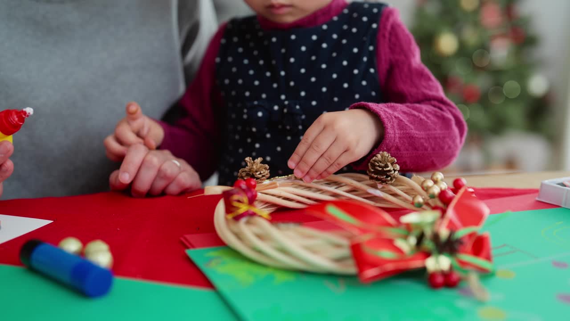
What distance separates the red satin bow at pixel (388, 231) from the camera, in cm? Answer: About 54.4 cm from the camera.
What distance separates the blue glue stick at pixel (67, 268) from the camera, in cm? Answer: About 53.7 cm from the camera.
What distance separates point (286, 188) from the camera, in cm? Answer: About 71.3 cm from the camera.
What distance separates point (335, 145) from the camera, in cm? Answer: About 71.4 cm from the camera.
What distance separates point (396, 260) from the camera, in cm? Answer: About 52.9 cm from the camera.
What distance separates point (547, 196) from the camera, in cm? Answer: About 76.0 cm from the camera.
